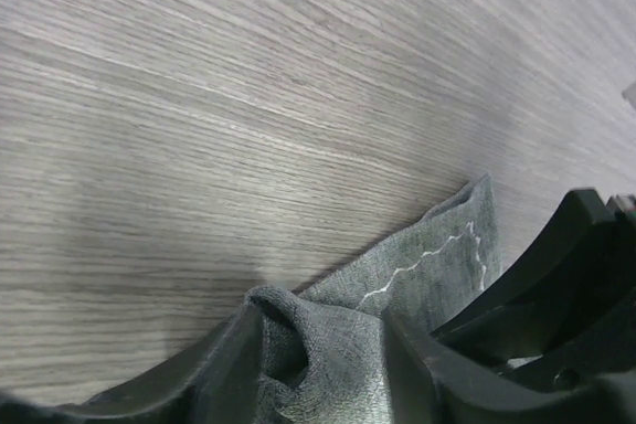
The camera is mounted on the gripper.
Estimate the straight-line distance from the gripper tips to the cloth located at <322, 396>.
Distance is 1.3 in.
